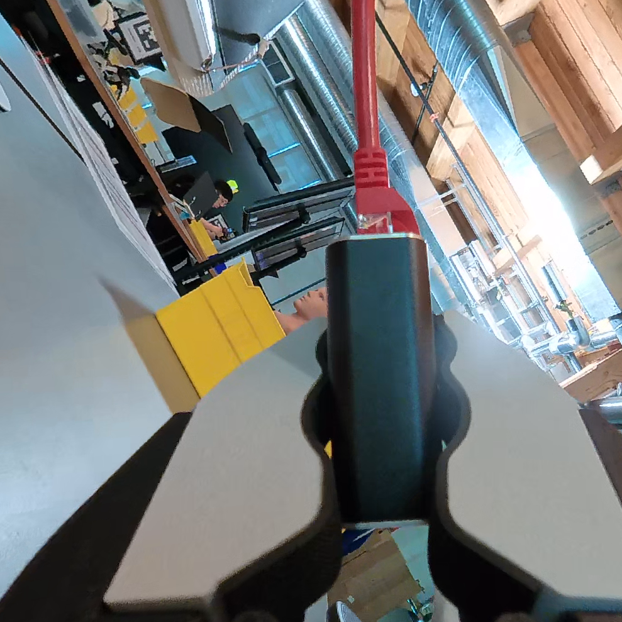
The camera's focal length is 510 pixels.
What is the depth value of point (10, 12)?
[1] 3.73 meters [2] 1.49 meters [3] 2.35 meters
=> [3] 2.35 meters
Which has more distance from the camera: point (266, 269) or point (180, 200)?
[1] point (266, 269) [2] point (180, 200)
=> [2] point (180, 200)
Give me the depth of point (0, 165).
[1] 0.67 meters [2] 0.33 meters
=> [2] 0.33 meters
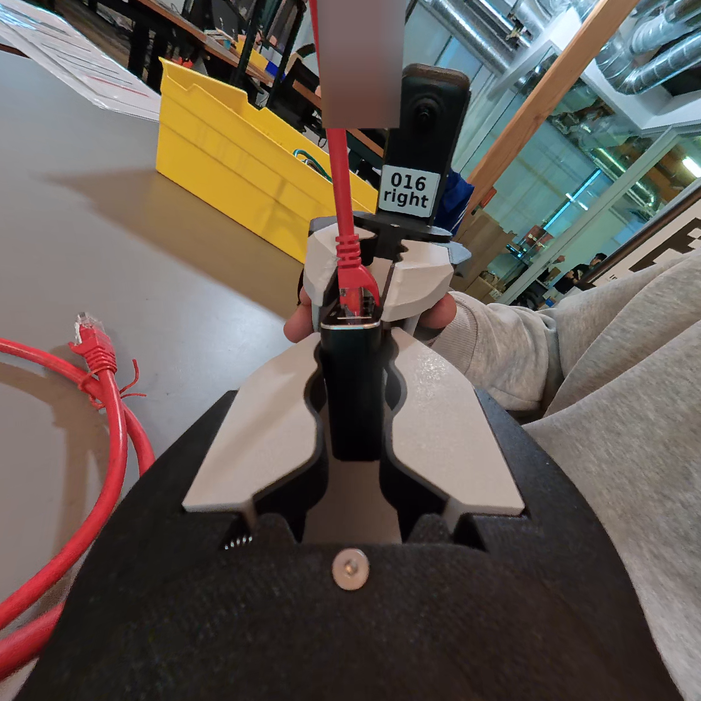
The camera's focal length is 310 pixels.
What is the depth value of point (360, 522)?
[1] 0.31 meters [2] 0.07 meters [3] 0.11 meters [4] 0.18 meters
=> [4] 0.18 meters
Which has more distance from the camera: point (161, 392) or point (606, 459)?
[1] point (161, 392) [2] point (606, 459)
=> [2] point (606, 459)
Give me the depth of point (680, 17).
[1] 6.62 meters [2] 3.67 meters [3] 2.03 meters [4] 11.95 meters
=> [3] 2.03 meters
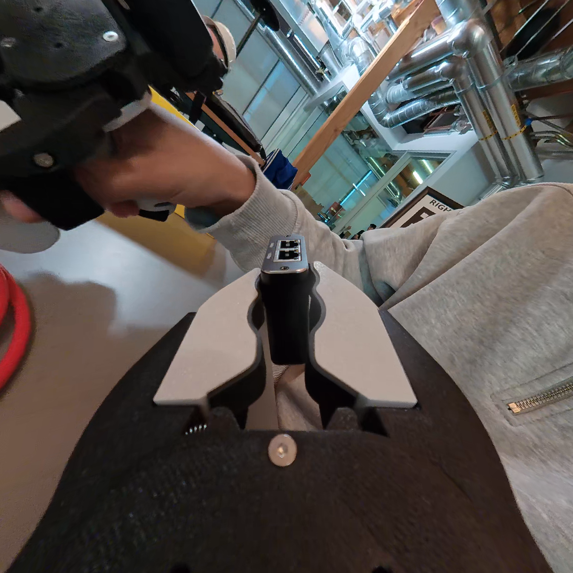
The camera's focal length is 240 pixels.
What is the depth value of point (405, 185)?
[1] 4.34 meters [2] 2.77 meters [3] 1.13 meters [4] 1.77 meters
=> [1] 4.34 meters
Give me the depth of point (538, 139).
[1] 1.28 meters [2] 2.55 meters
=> [2] 2.55 meters
